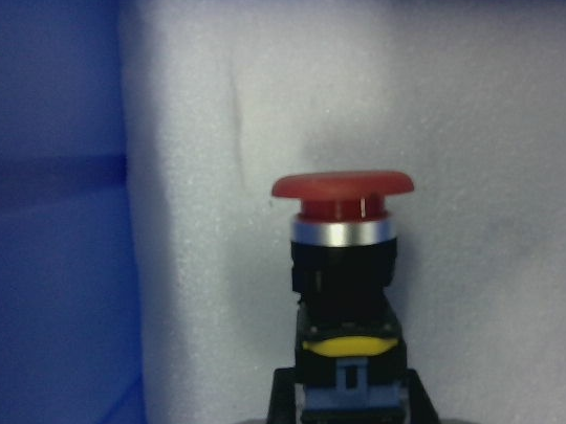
- What's the spatial distance between point <44, 294> and point <180, 139> (mm)? Roughly is fine.
- approx. 66 mm
- Looking at this photo, would you say point <331, 347> is nearer to the camera than point <180, 139>?
- yes
- Tell me the distance from the camera to point <508, 124>. Answer in mm. Roughly is fine.
- approx. 157 mm
- What's the distance from my viewpoint to point <201, 86> (mm)? Roughly is fine.
- approx. 165 mm
- Guess how far point <425, 154> is from the lens. Answer in mm. Roughly is fine.
- approx. 161 mm
- What is the depth value of point <63, 275> (mm)? Roughly is fine.
- approx. 136 mm
